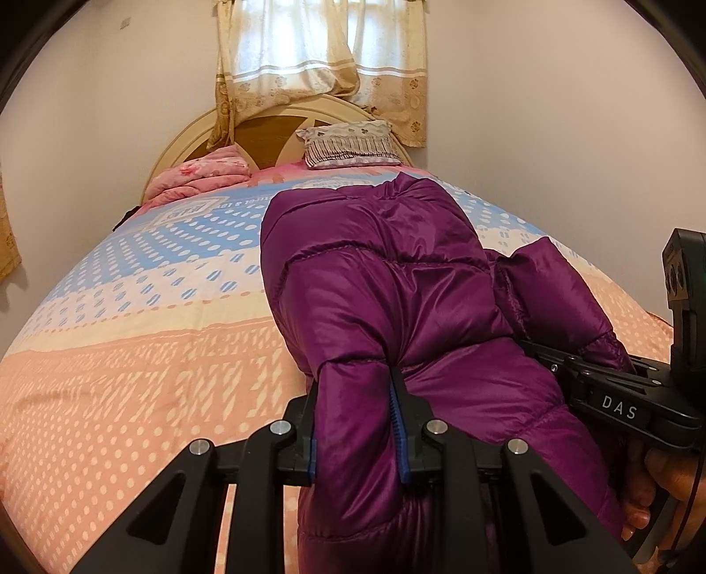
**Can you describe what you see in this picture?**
Black gripper jaws are holding up a shiny purple padded garment in front of a bed with a peach, white and blue patterned cover, with a curtained window behind it.

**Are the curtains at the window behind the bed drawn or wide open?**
They are mostly drawn across the window, with light coming through.

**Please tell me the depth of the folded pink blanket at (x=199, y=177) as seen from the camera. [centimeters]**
Around 107.1 cm

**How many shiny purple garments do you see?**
Just one.

